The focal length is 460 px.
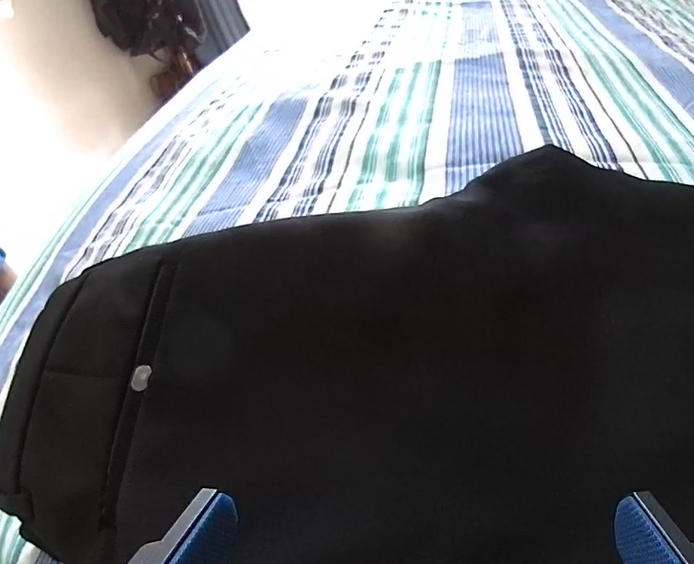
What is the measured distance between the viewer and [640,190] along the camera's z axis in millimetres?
191

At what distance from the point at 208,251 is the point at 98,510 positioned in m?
0.126

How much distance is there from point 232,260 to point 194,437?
80mm

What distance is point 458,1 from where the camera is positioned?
0.727m

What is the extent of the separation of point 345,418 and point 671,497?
0.116m

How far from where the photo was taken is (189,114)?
62.2 centimetres

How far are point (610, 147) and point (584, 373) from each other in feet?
0.669

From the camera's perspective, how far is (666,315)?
0.152m

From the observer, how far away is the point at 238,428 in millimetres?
164

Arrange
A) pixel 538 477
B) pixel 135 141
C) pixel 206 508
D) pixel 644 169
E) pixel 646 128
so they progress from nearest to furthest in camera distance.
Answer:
pixel 206 508
pixel 538 477
pixel 644 169
pixel 646 128
pixel 135 141

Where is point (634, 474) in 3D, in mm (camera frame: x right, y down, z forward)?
(93, 60, 120)

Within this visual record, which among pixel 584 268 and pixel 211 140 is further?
pixel 211 140

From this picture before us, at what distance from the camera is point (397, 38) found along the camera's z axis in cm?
59.9

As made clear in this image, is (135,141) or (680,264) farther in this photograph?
(135,141)

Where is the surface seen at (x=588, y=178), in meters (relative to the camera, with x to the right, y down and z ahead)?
(0.116, -0.055, 0.204)

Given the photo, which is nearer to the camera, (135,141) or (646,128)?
(646,128)

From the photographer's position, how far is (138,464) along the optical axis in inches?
6.43

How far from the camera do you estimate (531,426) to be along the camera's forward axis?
142 millimetres

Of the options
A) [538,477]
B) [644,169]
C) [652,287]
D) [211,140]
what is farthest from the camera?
[211,140]

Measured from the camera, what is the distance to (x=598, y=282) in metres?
0.171

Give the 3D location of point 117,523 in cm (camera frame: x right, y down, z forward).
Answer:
(-9.5, 8.9, 15.0)

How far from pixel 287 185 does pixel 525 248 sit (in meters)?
0.227

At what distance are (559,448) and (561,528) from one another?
28 millimetres
